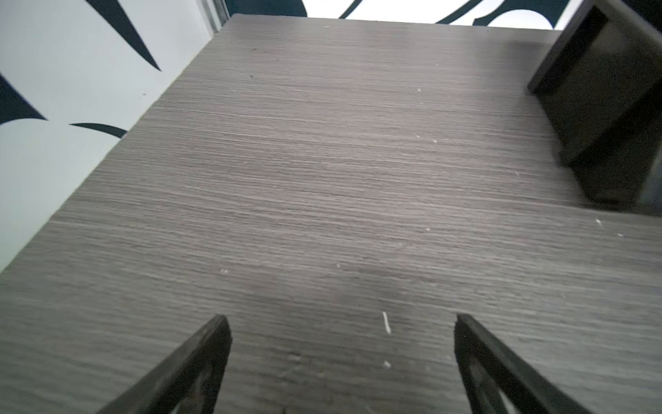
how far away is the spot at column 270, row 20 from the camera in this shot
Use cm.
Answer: 36.7 centimetres
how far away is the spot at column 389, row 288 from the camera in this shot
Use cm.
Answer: 13.9 centimetres
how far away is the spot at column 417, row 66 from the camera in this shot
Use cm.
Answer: 27.9 centimetres
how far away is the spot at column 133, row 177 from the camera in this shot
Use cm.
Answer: 19.4 centimetres
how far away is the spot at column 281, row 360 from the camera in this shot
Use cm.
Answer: 12.1 centimetres
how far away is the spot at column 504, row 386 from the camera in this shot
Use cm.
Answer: 6.7 centimetres
